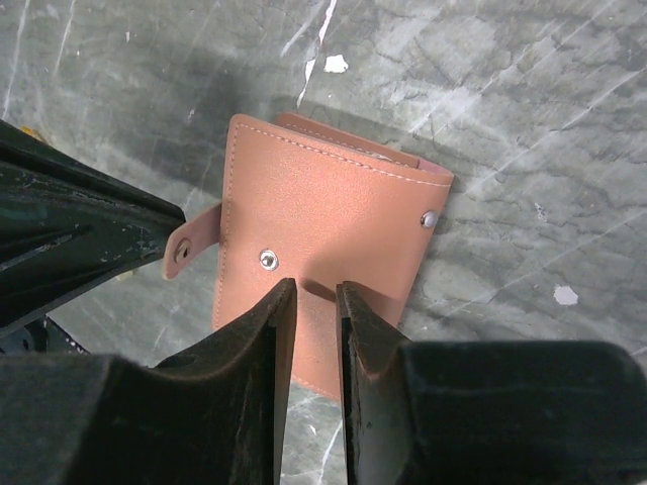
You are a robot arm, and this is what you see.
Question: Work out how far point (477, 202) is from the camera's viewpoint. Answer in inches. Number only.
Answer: 5.3

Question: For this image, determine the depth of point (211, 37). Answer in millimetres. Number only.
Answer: 160

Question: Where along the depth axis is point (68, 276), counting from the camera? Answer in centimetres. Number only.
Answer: 14.2

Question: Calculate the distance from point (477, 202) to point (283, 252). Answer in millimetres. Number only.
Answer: 74

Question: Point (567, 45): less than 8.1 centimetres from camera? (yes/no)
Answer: no

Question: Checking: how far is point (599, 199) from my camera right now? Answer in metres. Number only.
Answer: 0.119

